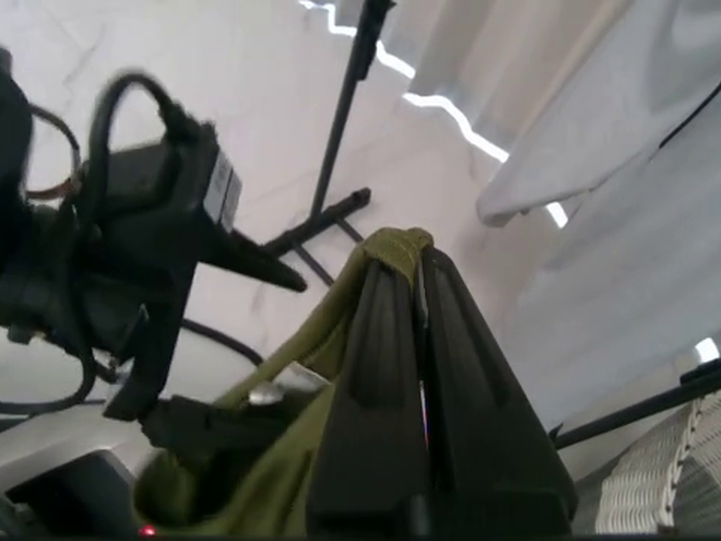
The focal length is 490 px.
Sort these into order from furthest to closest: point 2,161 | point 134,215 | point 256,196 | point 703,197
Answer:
point 256,196, point 703,197, point 134,215, point 2,161

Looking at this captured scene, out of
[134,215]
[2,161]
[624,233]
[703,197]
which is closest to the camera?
[2,161]

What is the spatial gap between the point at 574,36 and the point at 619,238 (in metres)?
0.833

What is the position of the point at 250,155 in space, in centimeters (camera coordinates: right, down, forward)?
(-28.8, -30.2, 126.9)

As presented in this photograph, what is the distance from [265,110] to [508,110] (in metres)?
0.707

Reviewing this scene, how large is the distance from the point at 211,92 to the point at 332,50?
1.513 feet

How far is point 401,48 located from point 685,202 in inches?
50.71

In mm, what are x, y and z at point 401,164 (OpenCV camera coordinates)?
(120, -308, 1403)

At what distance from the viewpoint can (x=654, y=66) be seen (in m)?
0.571

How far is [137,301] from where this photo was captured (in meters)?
0.262

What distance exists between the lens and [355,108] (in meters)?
1.472

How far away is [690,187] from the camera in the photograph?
0.477 meters

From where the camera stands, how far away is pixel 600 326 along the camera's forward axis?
1.901 feet

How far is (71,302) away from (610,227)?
23.14 inches

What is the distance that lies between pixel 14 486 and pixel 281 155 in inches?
37.21

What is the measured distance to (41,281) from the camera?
0.245 m

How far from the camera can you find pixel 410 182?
1375 millimetres

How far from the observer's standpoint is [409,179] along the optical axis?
137.7 cm

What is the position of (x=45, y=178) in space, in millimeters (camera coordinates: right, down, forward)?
(-693, -204, 1065)

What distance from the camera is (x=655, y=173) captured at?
530 mm

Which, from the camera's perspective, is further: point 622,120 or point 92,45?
point 92,45

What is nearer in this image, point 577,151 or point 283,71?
point 577,151

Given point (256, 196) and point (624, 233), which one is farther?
point (256, 196)
